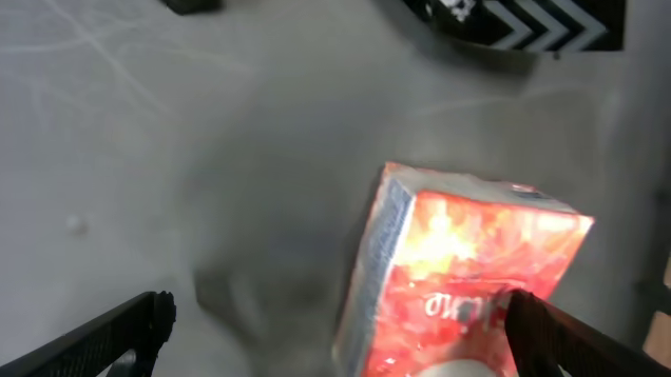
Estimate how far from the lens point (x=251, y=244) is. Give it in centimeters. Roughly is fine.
11 centimeters
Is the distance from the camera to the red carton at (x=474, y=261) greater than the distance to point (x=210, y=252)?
No
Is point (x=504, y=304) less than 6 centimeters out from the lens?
No
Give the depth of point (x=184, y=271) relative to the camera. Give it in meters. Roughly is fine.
0.11 meters
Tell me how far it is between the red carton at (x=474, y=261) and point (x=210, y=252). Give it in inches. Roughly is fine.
3 inches
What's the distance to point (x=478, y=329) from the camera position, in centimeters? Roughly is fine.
9 centimeters
